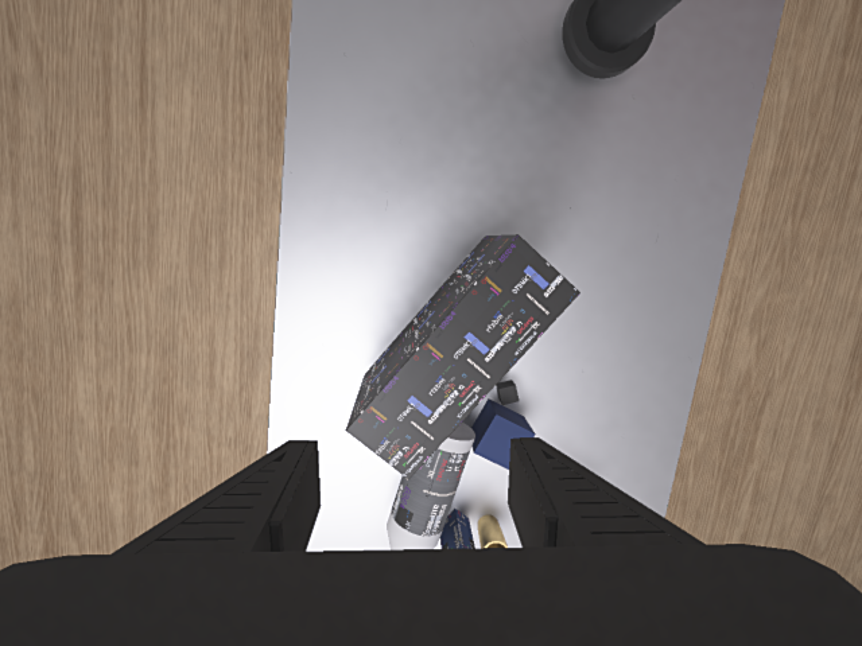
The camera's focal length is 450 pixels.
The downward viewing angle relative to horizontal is 79 degrees.
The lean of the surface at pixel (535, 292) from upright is 90 degrees.
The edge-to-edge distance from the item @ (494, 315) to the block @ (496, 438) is 6.2 cm.
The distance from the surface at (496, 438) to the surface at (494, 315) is 18.9 cm.
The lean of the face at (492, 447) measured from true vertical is 90 degrees.
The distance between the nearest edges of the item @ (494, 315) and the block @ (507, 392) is 5.6 cm.
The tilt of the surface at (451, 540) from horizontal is 90 degrees.
